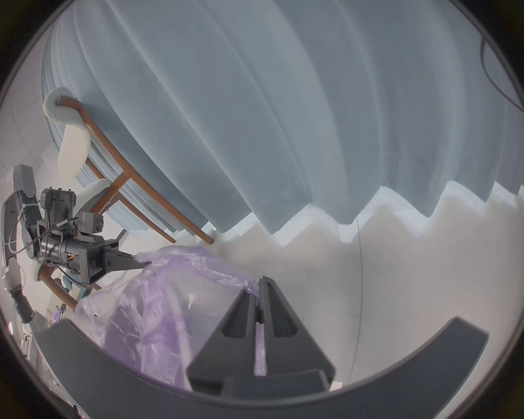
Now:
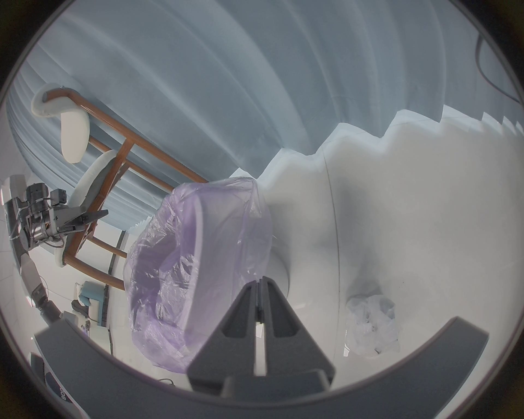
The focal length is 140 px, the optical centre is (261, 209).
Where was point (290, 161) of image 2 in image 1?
[317, 224]
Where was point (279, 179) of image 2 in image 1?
[298, 243]
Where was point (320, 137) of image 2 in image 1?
[360, 203]
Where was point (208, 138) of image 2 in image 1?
[224, 173]
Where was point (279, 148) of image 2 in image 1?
[306, 203]
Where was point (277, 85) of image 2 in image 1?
[328, 132]
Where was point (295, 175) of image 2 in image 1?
[320, 245]
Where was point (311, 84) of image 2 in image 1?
[367, 138]
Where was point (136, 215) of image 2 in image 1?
[137, 222]
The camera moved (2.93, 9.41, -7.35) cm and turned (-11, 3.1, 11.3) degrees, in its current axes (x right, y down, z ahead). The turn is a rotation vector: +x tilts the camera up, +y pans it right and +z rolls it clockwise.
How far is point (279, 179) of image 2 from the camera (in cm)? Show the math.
Same point in image 1: (298, 243)
Lens distortion: small
Without the rotation = (298, 243) rotated by (11, -3.1, -11.3) degrees = (292, 209)
Disparity in y = 209 - 179 = 30 px
Pixels from centre = 209 - 209 = 0 px
Depth = (focal length * move down - pixels from centre * move ahead) / disparity = (140 * 9.41 - 0 * (-7.35)) / 30 = (1317.4 - 0) / 30 = 1317.4 / 30 = 43.9 cm
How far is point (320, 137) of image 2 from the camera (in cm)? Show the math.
Same point in image 1: (360, 203)
Lens distortion: too large to triangulate
Estimated depth ~ 34.9 cm
